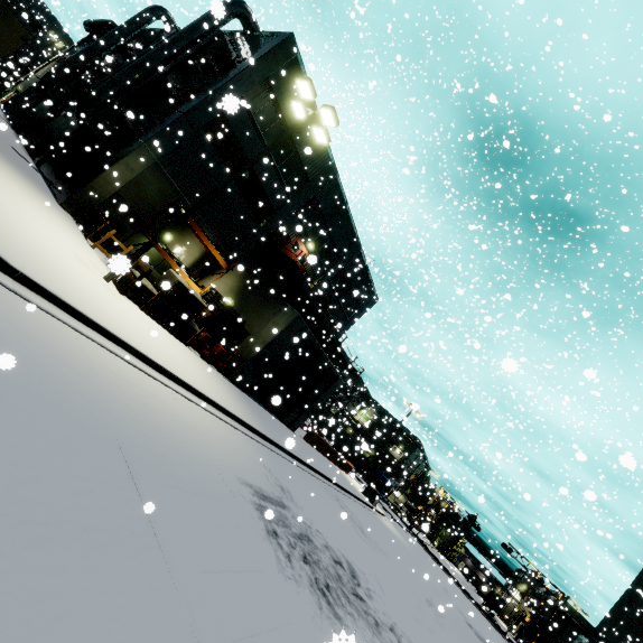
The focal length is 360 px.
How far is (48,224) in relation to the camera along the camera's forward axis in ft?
36.9

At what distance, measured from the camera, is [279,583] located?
607 centimetres

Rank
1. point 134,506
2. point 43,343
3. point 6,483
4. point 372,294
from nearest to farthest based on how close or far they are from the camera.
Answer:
1. point 6,483
2. point 134,506
3. point 43,343
4. point 372,294

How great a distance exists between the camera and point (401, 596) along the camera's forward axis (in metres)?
13.7

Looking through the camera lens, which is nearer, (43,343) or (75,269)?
(43,343)

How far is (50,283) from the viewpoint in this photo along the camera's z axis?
711 cm

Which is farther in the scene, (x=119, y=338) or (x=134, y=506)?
(x=119, y=338)

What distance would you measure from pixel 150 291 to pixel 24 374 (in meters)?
9.08

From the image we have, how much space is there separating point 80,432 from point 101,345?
3.54 m

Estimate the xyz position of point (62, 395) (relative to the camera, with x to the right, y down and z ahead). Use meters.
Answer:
(-3.58, 1.02, 4.88)

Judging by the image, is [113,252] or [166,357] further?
[113,252]

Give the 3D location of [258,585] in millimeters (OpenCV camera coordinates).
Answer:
(-953, 3922, 5411)

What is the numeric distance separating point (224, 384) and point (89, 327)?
860 cm

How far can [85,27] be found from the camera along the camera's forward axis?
41.5 metres

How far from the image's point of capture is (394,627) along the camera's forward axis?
9.73 m

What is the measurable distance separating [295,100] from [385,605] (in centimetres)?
1754

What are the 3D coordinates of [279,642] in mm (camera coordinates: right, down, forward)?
(-558, 4190, 4774)

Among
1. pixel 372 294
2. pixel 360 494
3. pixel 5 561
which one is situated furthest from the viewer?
pixel 372 294

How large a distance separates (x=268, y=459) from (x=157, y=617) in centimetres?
960

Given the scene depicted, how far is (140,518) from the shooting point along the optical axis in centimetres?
429

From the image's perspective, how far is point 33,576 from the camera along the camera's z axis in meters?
2.70

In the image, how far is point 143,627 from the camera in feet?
10.4

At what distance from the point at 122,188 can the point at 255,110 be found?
8.60 meters
